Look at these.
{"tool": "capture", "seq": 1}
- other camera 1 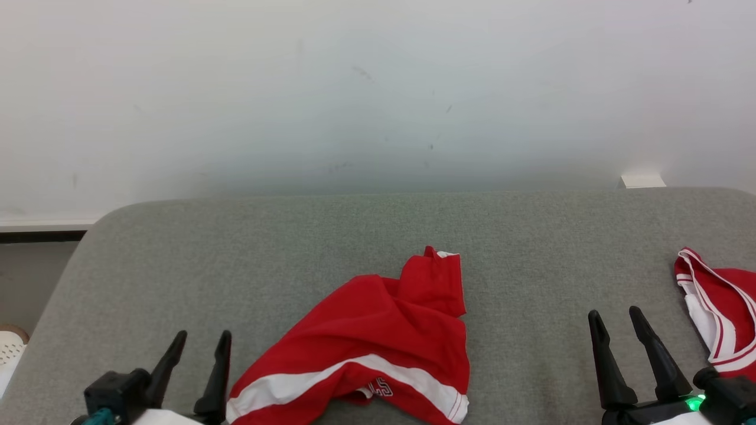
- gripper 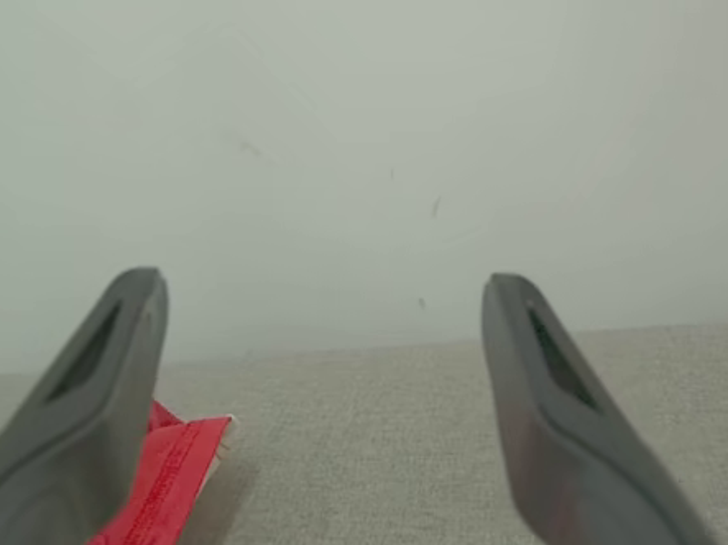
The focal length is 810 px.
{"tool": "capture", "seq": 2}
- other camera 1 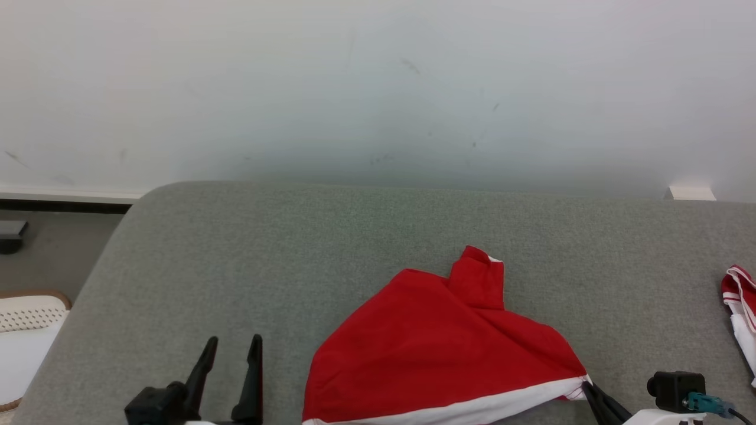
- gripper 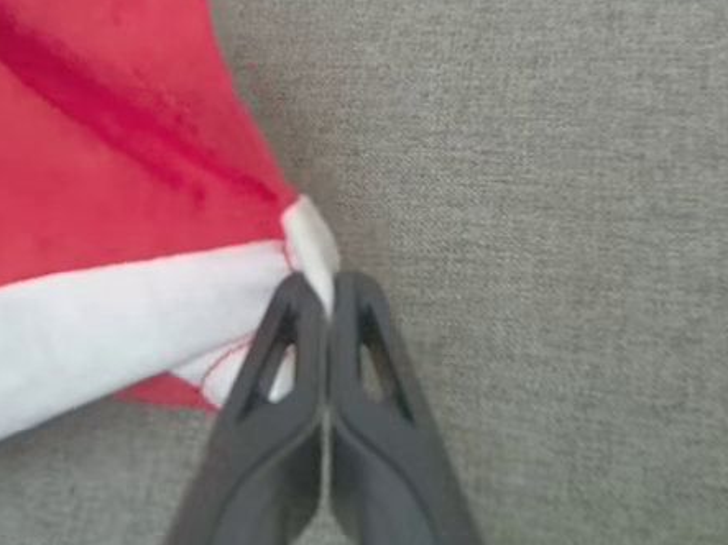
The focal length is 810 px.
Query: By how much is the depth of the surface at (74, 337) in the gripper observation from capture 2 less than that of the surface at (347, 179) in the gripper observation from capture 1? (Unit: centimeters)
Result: 57.8
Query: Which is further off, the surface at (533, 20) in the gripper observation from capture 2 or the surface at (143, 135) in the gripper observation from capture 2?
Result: surface at (533, 20) in the gripper observation from capture 2
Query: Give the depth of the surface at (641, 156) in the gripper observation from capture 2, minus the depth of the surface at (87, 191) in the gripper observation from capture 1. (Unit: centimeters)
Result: -60.6
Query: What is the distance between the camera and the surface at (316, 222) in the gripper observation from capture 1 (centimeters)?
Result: 72.7
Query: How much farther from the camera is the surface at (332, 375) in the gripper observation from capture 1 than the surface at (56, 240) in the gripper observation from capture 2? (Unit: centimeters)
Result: 31.3
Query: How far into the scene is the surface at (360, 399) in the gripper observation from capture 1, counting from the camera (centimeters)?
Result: 41.7
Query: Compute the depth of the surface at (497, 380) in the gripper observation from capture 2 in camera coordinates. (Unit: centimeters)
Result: 13.1
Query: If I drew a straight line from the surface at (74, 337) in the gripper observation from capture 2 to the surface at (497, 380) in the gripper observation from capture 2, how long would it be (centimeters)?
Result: 6.6
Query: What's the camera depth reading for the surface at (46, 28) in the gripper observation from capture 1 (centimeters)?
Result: 68.3
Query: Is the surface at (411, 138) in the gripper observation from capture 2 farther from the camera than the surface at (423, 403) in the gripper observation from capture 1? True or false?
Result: false
